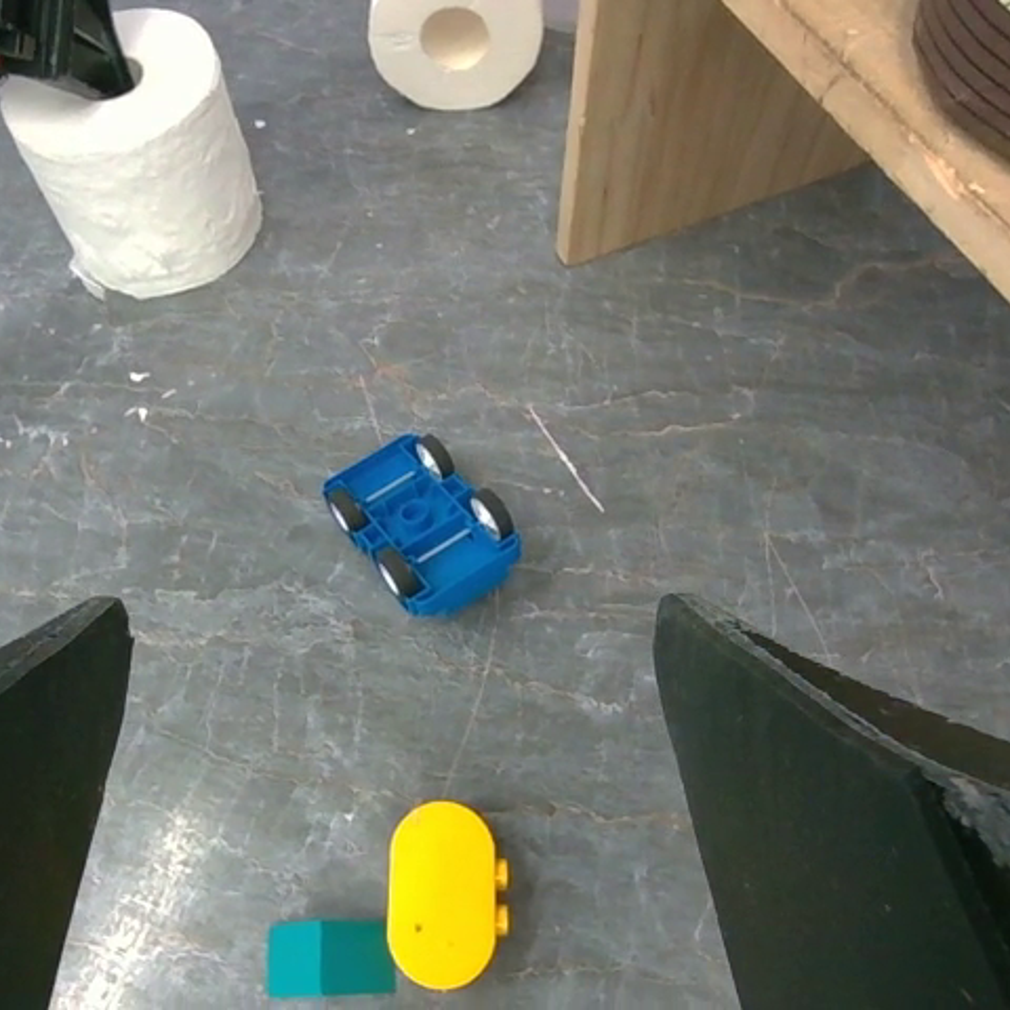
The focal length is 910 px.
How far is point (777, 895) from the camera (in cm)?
10.3
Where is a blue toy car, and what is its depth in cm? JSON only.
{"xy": [432, 527], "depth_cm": 40.0}
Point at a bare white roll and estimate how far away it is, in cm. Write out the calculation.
Position in the image: (139, 156)
Edge pixels: (46, 199), (235, 115)
Apparent span = √((235 − 46)² + (199 − 115)²) = 207 px
Physical span ≈ 10.8 cm
Distance from the camera = focal length × physical span ÷ apparent span = 910 × 10.8 ÷ 207 = 47.5 cm
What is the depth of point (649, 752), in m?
0.377
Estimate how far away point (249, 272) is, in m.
0.521
